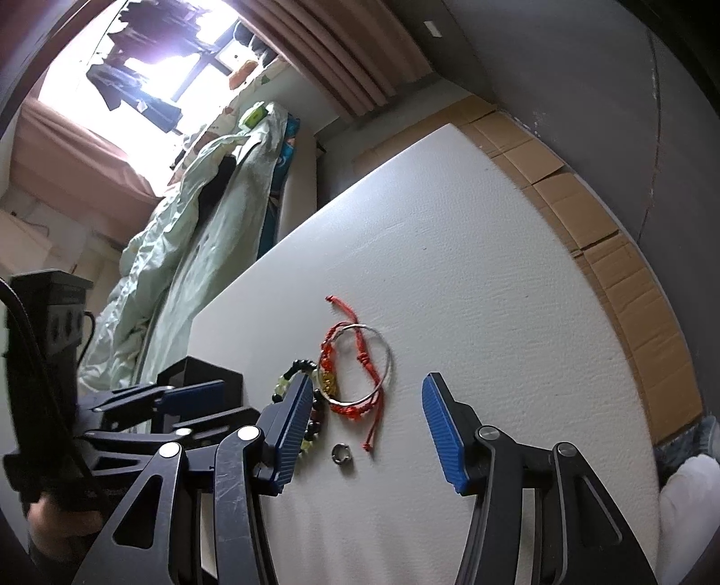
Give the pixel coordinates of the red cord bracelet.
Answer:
(346, 405)

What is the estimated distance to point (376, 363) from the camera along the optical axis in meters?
0.152

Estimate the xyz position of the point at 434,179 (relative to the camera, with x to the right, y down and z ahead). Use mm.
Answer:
(51, -92, 176)

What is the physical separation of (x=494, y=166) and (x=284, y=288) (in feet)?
0.638

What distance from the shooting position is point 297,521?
13.6cm

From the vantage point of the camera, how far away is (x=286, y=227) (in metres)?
0.734

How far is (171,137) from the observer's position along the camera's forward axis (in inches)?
69.81

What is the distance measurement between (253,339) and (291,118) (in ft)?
4.458

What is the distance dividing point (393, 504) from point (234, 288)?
0.293 meters

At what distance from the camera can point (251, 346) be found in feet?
0.785

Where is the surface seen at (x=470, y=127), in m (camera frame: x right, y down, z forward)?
(0.394, -0.670, 0.799)

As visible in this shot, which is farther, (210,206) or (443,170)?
(210,206)

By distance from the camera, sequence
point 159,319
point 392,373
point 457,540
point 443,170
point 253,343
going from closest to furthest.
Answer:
point 457,540 < point 392,373 < point 443,170 < point 253,343 < point 159,319

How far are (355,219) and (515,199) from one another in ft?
0.408

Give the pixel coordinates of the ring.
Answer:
(341, 453)

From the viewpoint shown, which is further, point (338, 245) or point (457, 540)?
point (338, 245)

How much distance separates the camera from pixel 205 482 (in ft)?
0.198

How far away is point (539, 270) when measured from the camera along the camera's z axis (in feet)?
0.364

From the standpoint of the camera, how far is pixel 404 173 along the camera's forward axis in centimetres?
20.0
